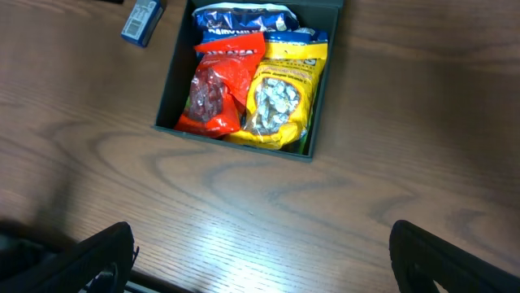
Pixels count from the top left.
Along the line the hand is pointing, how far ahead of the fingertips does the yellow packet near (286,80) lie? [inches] 10.0 in
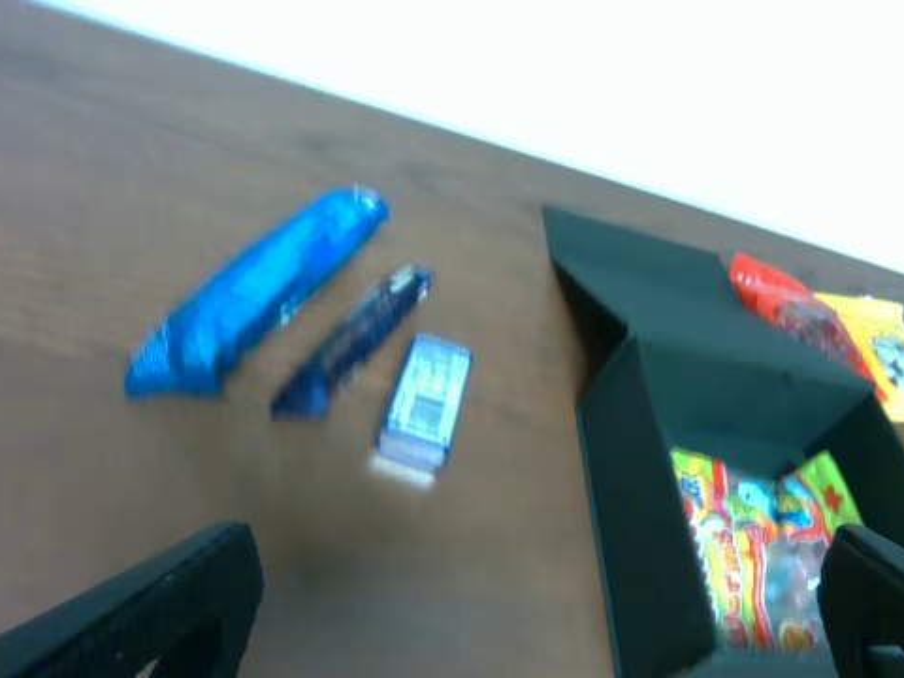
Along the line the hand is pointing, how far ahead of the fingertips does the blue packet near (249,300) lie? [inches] 9.2 in
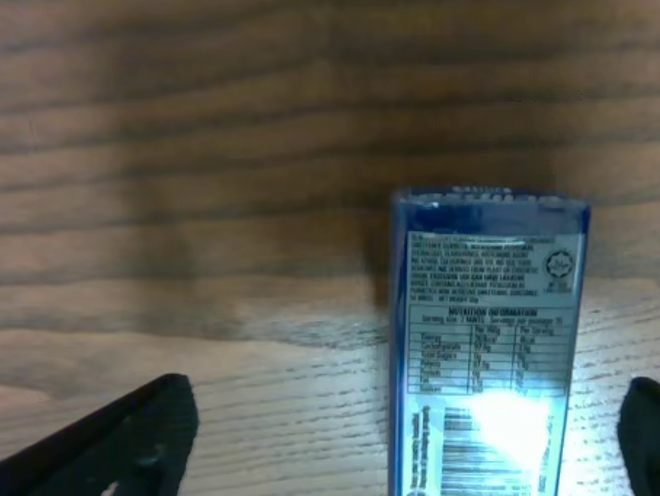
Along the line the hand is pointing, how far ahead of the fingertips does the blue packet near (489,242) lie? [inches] 0.4 in
